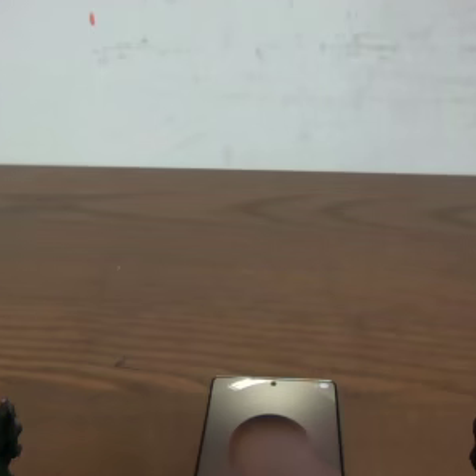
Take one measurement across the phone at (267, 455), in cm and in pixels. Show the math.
Physical size ≈ 7.8 cm
Opposite edges: (199, 455), (342, 455)
Apparent size = 342 - 199 = 143 px
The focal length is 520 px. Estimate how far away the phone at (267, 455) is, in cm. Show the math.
Distance from the camera = focal length × physical size / apparent size = 520 × 7.8 / 143 = 28.4 cm
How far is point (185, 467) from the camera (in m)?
0.277
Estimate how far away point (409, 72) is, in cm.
56.1
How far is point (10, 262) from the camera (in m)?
0.444
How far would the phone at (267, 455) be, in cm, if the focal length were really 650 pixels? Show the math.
Distance from the camera = focal length × physical size / apparent size = 650 × 7.8 / 143 = 35.5 cm
